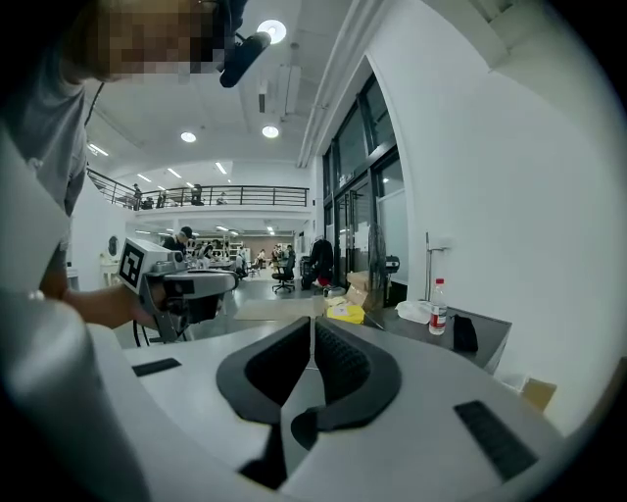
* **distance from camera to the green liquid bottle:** not in view
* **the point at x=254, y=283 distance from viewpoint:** 14.0 ft
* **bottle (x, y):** x=438, y=307
